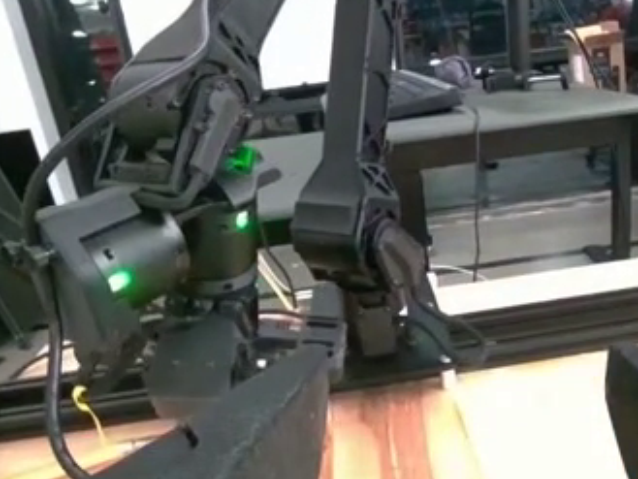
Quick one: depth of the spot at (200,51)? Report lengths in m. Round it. Roughly 0.36 meters from the viewpoint.
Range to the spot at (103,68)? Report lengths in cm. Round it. It's roughly 335 centimeters from the lens.
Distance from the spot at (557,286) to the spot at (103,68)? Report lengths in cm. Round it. That's roughly 314 centimeters.
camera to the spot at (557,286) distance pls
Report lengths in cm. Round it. About 63 centimeters.
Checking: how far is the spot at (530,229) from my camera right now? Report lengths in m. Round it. 3.03 meters.
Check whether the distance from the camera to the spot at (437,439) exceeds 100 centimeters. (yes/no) No
